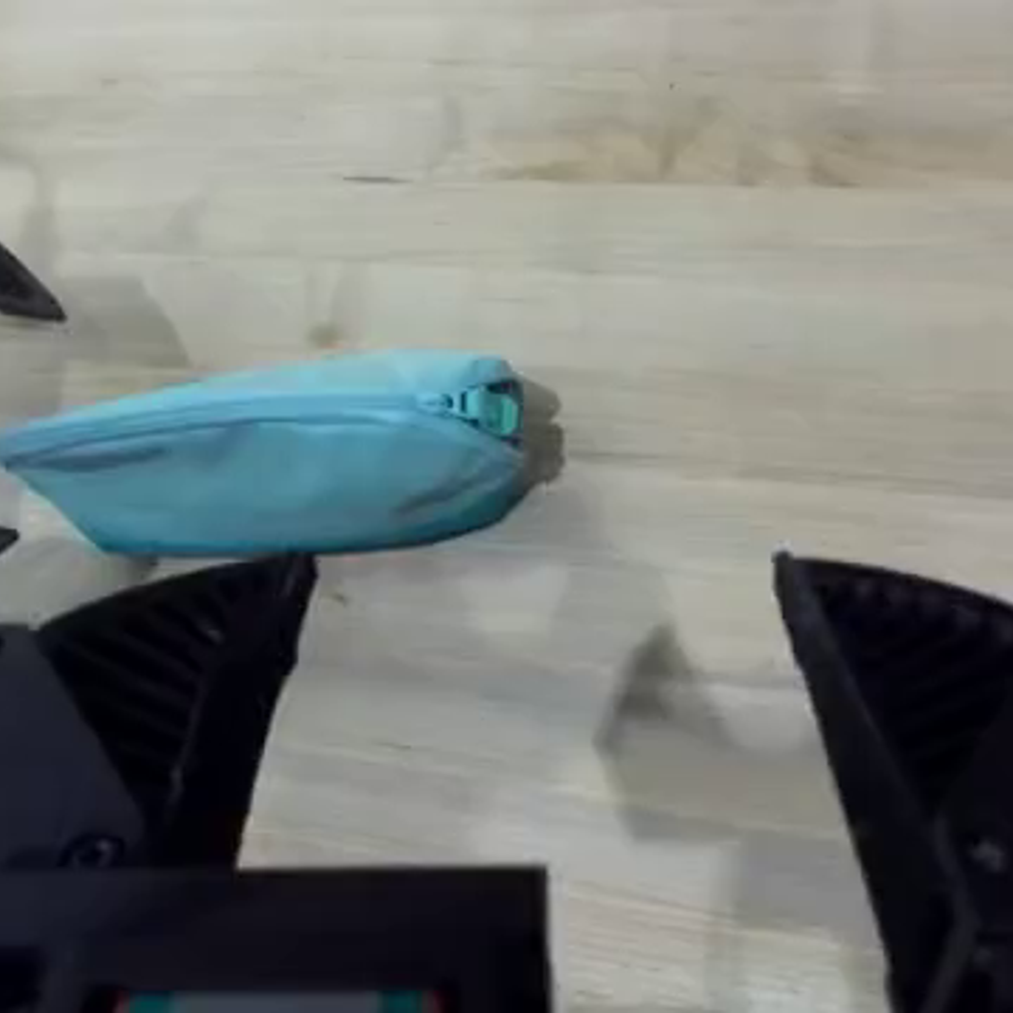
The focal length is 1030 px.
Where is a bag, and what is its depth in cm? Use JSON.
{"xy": [339, 454], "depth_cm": 41.8}
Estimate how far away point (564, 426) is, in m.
0.474
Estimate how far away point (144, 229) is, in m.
0.548
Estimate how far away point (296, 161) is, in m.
0.535
